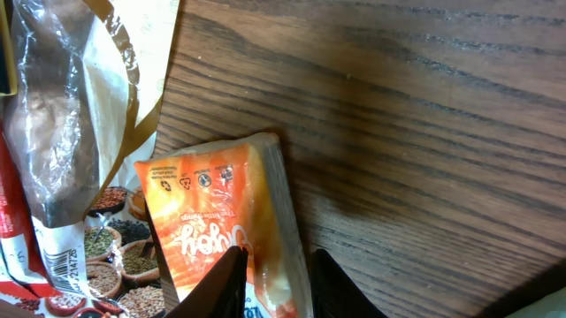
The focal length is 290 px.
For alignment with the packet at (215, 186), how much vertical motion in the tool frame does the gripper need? Looks like 2.1 centimeters up.
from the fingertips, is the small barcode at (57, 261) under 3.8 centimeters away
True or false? false
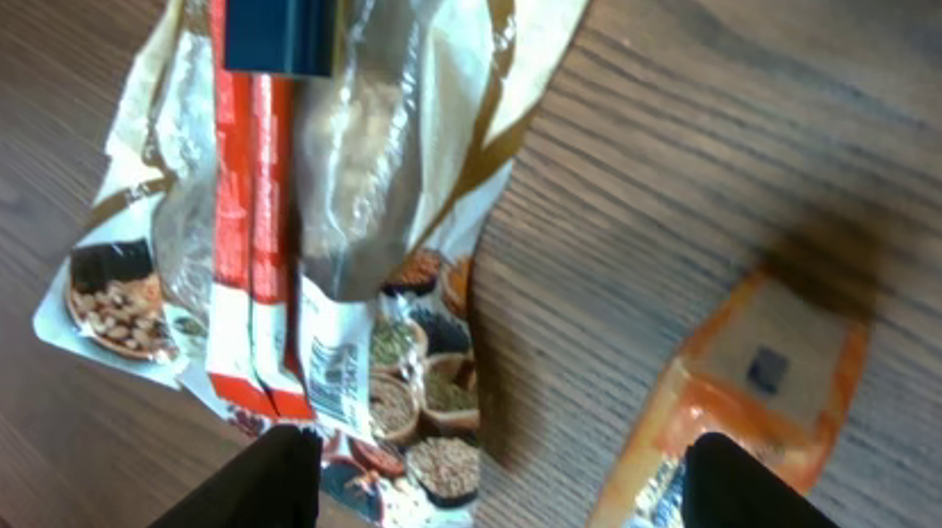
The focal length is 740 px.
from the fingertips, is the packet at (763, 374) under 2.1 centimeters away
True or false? false
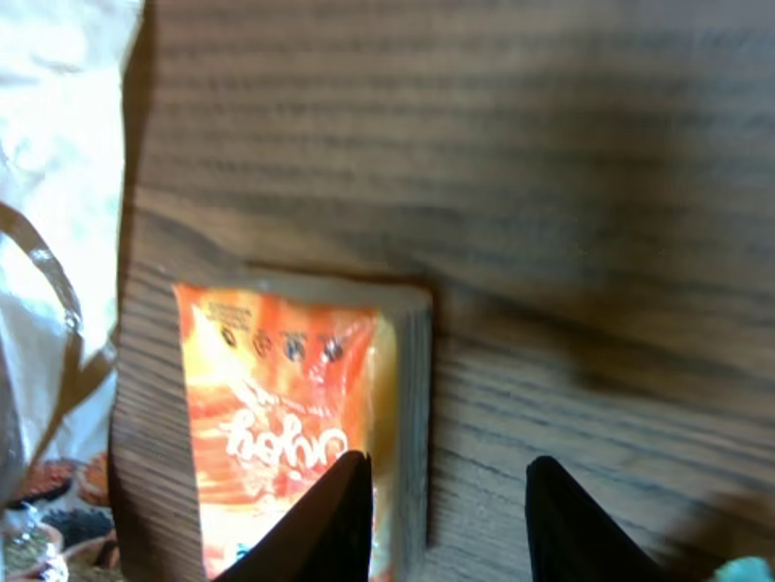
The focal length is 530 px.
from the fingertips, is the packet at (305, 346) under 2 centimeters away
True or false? false
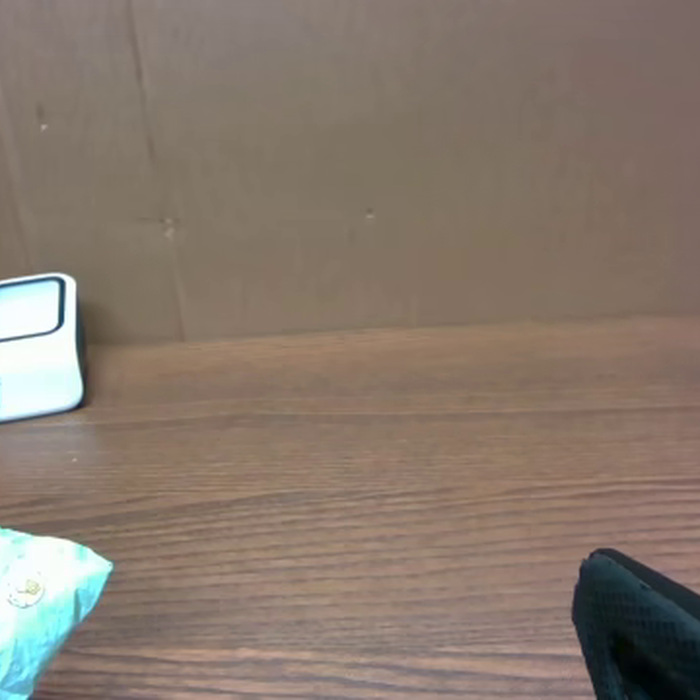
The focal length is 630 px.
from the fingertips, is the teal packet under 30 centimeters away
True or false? true
